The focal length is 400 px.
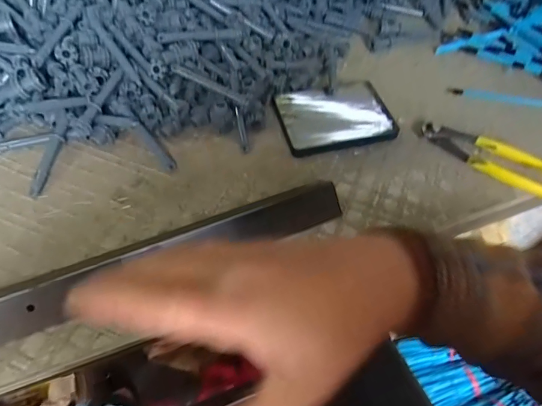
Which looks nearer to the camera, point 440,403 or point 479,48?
point 479,48

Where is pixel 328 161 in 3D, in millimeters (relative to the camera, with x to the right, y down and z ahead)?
(64, -46, 434)

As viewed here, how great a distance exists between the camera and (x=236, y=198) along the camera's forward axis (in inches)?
15.81

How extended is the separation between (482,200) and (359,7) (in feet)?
1.12

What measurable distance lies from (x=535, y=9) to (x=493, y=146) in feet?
0.91

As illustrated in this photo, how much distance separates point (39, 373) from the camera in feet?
1.00

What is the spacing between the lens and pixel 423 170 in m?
0.43

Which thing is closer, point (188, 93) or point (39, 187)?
point (39, 187)

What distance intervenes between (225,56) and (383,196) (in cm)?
24.3

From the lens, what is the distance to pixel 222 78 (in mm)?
454

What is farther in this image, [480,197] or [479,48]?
[479,48]

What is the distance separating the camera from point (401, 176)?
42.9cm

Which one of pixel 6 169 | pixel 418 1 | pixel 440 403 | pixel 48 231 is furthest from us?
pixel 440 403

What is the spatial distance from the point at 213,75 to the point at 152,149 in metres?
0.11

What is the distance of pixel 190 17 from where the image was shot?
456 mm

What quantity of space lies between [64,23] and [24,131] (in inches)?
5.07

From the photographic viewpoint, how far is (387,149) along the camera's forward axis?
44.9cm

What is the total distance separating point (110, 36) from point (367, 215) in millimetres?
340

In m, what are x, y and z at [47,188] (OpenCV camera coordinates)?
(-0.223, -0.014, 0.395)

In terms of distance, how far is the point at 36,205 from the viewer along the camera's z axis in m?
0.38

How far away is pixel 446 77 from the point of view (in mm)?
524

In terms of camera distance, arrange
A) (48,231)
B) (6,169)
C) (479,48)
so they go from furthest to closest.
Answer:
(479,48) → (6,169) → (48,231)

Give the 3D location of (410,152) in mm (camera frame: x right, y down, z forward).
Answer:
(159, -57, 449)
